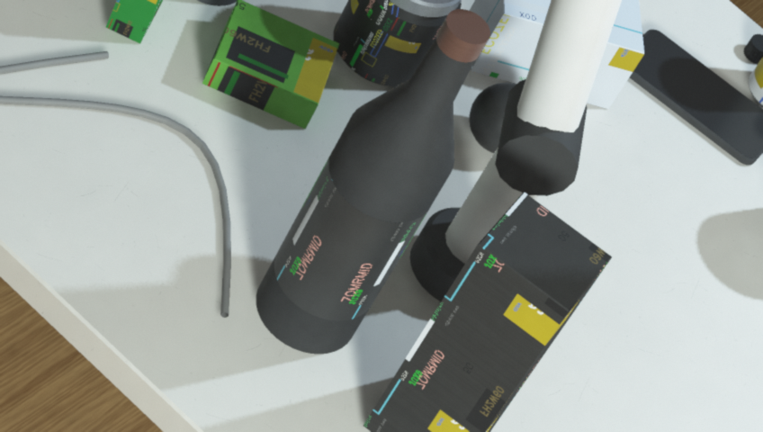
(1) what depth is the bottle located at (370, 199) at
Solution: The z-distance from the camera to the bottle located at (370, 199) is 1.63m.
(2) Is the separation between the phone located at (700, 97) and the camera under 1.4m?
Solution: no
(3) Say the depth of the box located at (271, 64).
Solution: The camera sees the box located at (271, 64) at a depth of 1.88m.
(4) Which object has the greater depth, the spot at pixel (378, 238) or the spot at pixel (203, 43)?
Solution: Between the spot at pixel (203, 43) and the spot at pixel (378, 238), the one that lies farther from the camera is the spot at pixel (203, 43).
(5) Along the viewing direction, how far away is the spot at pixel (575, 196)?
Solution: The spot at pixel (575, 196) has a depth from the camera of 1.95m.
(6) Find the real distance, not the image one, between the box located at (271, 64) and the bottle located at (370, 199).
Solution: The distance of the box located at (271, 64) from the bottle located at (370, 199) is about 0.28m.
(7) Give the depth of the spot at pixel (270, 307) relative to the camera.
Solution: The spot at pixel (270, 307) appears at a camera distance of 1.74m.
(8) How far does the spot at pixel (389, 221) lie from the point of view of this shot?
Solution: The spot at pixel (389, 221) lies at roughly 1.64m from the camera.
